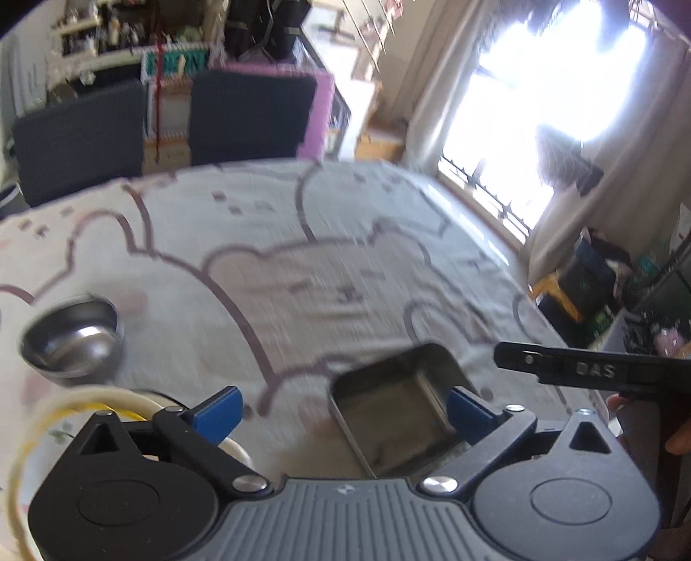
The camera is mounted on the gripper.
A string stretched from the point at 408,82 to the point at 300,231 would measure 2954 millimetres.
The camera sees the point at 456,188 at a depth of 2576 millimetres.
The estimated distance from the point at 321,250 to the point at 161,184 is 298 millimetres.
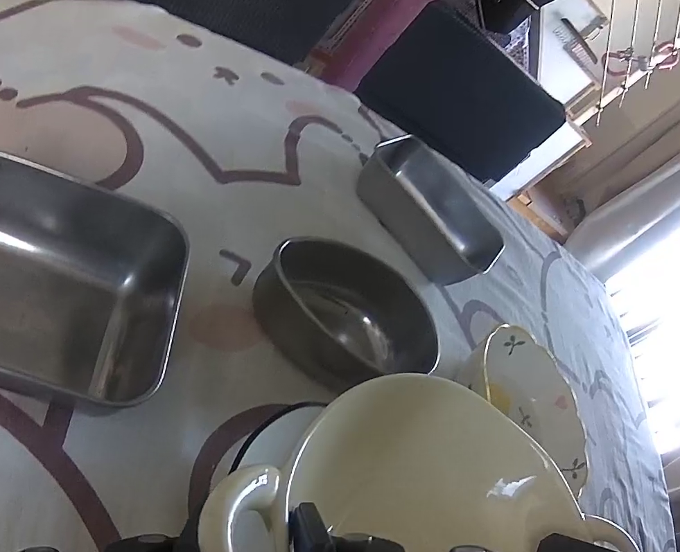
A string stretched from the point at 637,143 to the point at 113,343 would measure 3373 millimetres.
The camera sees the point at 586,320 at a depth of 674 millimetres.
The estimated distance from the point at 253,330 to the point at 660,252 is 3201 millimetres.
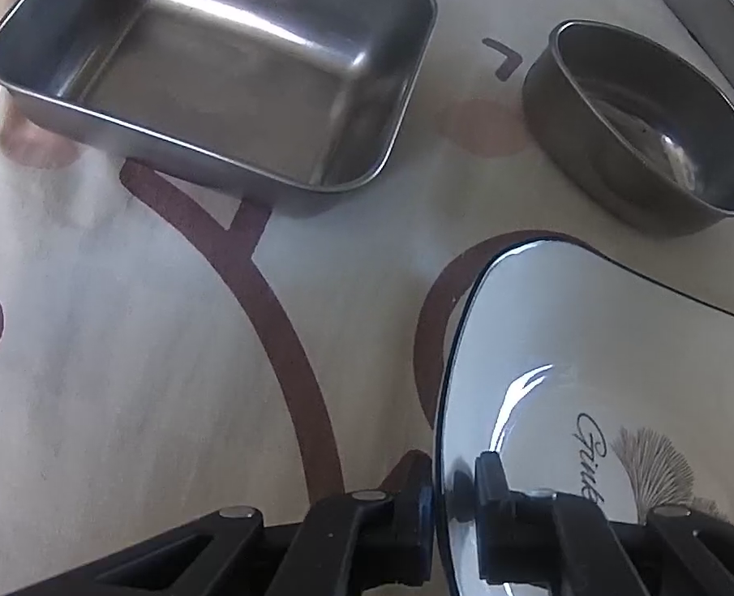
A string stretched from the point at 348,427 to the point at 172,465 would measure 59 millimetres.
The camera sees the point at 14,551 at a depth of 154 millimetres.
The estimated distance from the point at 260,499 to the point at 6,458 is 84 millimetres.
